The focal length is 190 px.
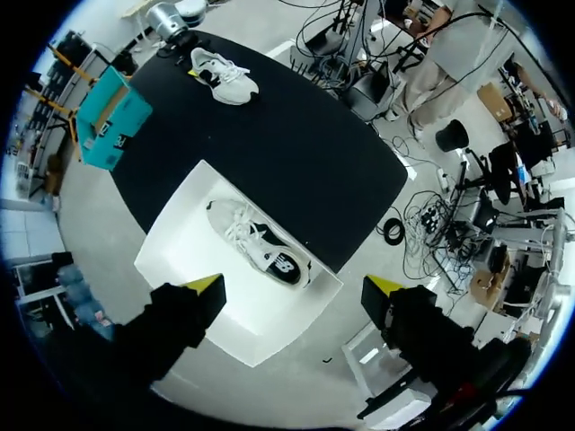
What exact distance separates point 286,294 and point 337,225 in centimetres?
23.1

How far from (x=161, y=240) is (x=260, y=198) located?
28.3cm

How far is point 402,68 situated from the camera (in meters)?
1.401

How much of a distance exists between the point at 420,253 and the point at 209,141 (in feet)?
5.367

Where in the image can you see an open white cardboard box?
(181, 261)

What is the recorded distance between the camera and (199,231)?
467 mm

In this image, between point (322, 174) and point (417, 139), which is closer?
point (322, 174)

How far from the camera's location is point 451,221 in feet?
3.976

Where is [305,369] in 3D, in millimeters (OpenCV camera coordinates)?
(119, 1374, 1219)

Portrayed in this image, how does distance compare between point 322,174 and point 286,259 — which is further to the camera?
point 322,174

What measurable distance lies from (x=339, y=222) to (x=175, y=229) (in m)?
0.437

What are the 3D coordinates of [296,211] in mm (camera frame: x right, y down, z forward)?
(12, 0, 485)

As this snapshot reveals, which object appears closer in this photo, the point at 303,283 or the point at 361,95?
the point at 303,283

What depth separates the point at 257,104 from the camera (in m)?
0.490

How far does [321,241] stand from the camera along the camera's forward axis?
48.5cm

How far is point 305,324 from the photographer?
13.48 inches

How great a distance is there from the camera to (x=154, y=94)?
47.4 cm

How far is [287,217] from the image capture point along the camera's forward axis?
1.587 ft
